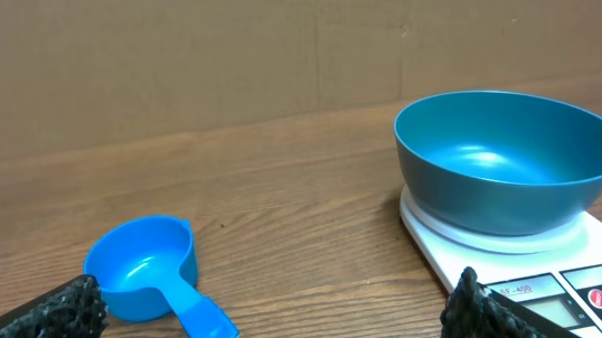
* **Image up/down needed from the tool axis for the TARE button seen at [598, 297]:** down
* **the white scale seen at [565, 269] from gripper fingertips:** 27.8 centimeters
* **axial distance tip to the small blue handled scoop seen at [140, 262]:** 19.1 centimeters
* **the glossy blue bowl seen at [513, 157] side-to-side offset from the fingertips:** right by 22.7 centimeters
* **L/R of the TARE button seen at [598, 297] w.r.t. gripper:** right
* **lateral correction for the small blue handled scoop seen at [140, 262]:** left
